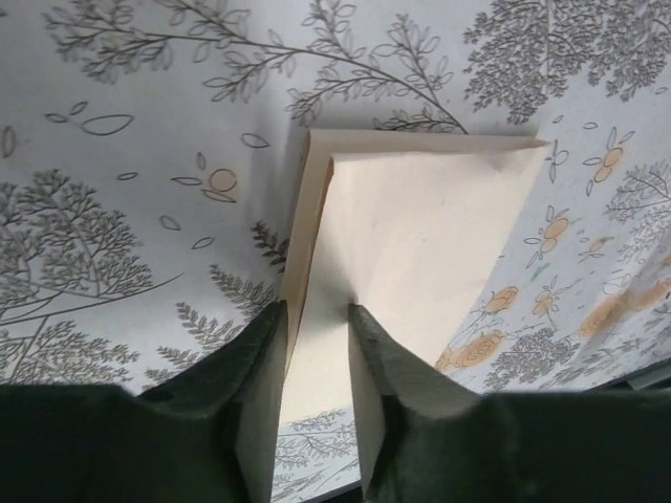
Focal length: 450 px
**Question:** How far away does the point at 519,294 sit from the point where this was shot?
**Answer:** 23.3 cm

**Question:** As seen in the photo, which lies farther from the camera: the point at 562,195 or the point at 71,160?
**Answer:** The point at 562,195

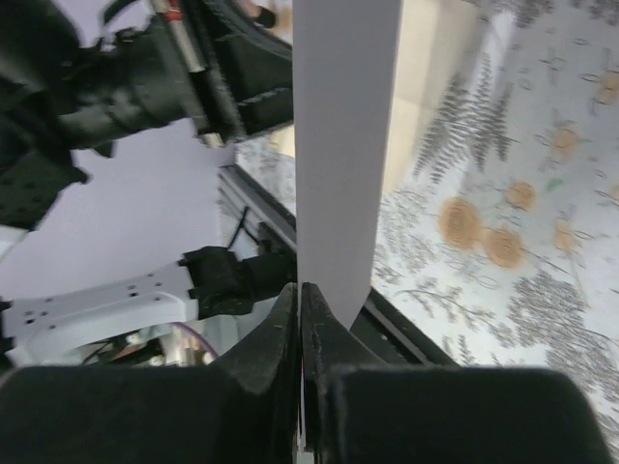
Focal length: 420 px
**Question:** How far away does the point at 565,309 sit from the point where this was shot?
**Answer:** 25.9 cm

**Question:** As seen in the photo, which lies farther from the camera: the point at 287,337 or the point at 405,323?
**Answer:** The point at 405,323

